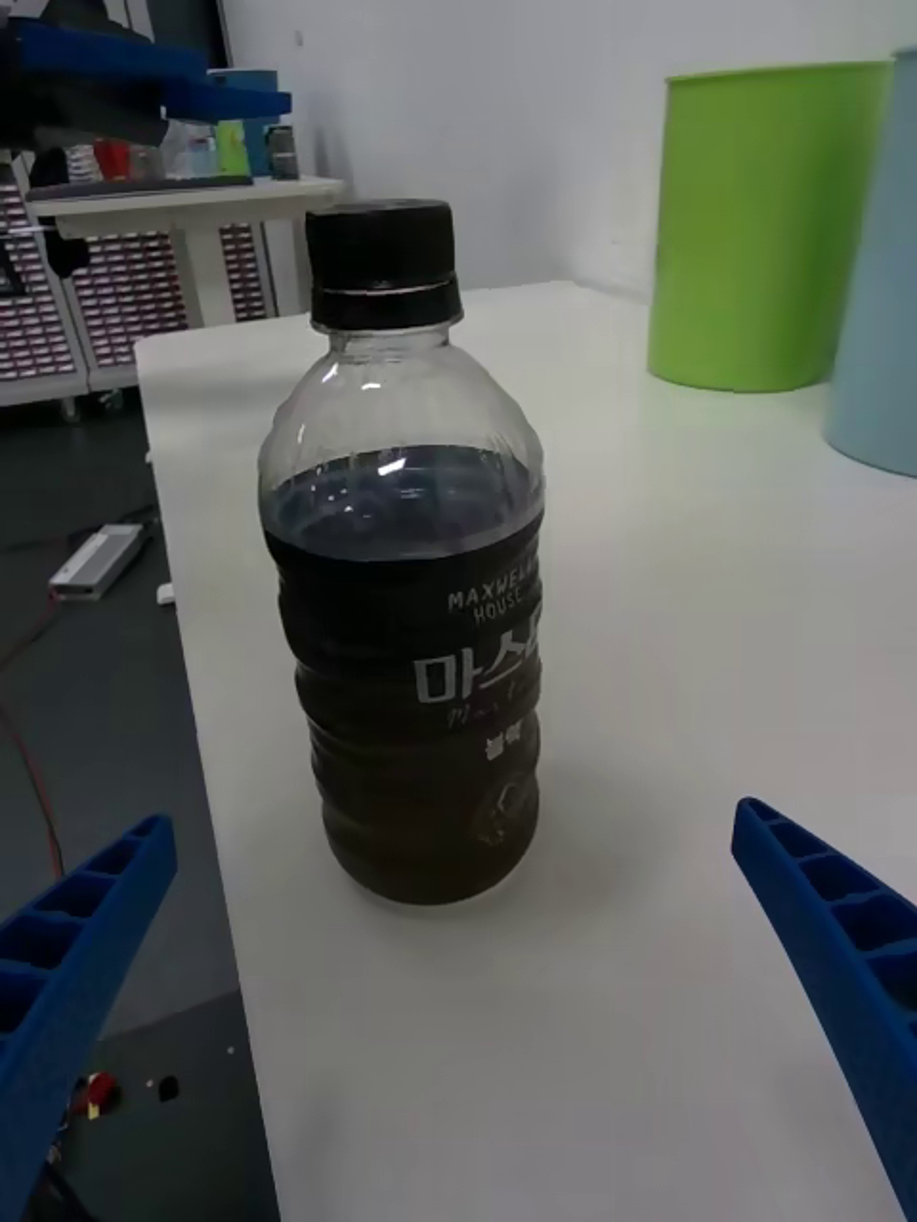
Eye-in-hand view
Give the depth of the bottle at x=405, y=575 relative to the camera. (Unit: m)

about 0.157 meters

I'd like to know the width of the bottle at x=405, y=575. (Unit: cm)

about 6.2 centimeters

